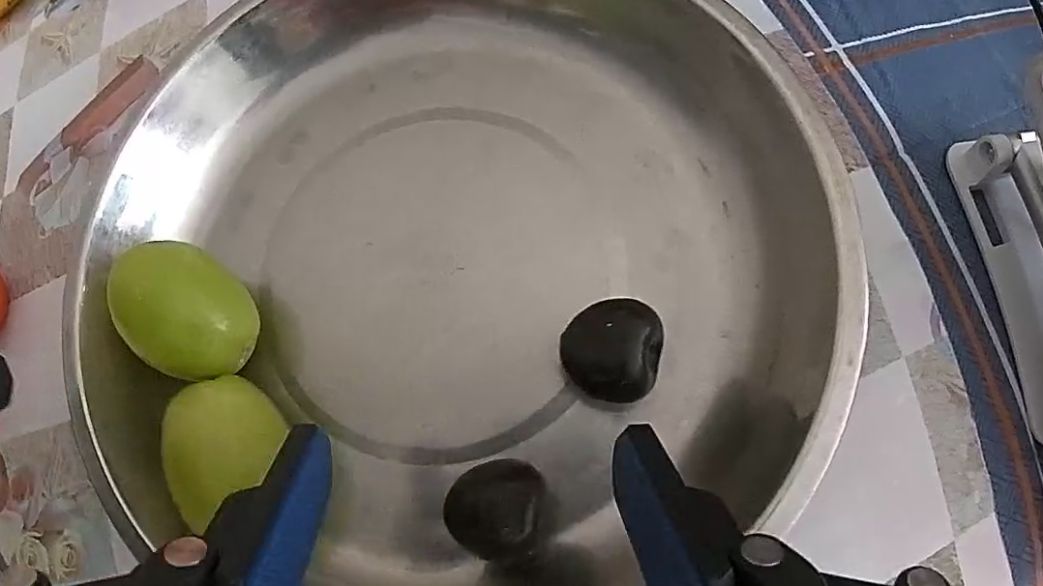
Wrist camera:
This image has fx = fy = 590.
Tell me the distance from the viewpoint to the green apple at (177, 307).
Relative to the camera, the green apple at (177, 307) sits at a depth of 15.1 cm.

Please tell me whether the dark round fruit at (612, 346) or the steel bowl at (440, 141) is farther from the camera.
Looking at the dark round fruit at (612, 346) and the steel bowl at (440, 141), the one further back is the steel bowl.

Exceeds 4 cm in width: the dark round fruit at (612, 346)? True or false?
false

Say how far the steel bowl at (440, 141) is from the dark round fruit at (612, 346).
The dark round fruit at (612, 346) lies at a distance from the steel bowl at (440, 141) of about 9.0 cm.

